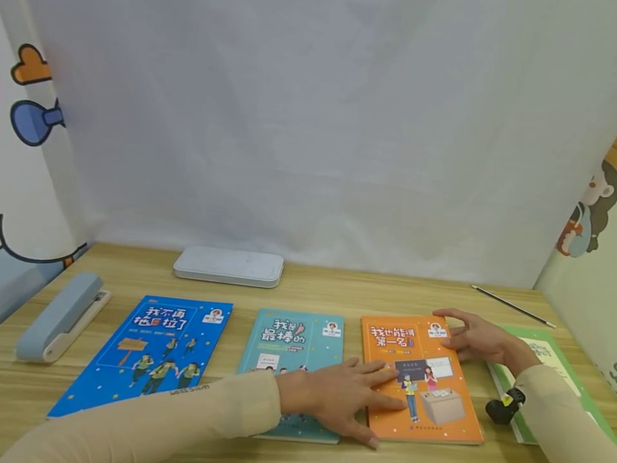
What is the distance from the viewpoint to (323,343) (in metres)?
0.543

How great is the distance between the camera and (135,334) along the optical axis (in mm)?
543

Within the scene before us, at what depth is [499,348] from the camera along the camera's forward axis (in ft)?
1.516

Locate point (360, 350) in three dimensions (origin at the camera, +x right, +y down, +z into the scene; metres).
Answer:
(0.088, 0.223, 0.542)

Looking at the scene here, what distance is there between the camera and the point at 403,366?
1.691 feet

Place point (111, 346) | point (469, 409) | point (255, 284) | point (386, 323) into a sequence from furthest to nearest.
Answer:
point (255, 284)
point (386, 323)
point (111, 346)
point (469, 409)

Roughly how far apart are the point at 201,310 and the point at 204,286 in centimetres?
8.5

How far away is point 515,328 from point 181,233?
27.46 inches

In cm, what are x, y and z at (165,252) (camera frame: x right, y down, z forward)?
(-29.7, 5.0, 72.9)

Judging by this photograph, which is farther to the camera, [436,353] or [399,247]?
[399,247]

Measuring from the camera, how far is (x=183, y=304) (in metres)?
0.600

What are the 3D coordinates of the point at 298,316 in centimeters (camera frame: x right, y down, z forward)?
(-1.6, 17.0, 59.7)

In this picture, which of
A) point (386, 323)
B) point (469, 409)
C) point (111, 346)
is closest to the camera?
point (469, 409)

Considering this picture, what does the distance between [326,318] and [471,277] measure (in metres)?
0.380

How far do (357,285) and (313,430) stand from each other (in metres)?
0.326

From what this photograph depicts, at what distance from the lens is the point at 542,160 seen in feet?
1.927

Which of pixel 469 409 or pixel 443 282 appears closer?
pixel 469 409

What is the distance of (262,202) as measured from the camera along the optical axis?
681mm

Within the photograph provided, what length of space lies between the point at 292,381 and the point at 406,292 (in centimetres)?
36.9

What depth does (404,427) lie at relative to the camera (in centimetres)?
43.3

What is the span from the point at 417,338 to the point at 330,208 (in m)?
0.323

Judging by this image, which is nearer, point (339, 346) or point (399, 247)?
point (339, 346)

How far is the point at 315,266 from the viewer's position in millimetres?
744
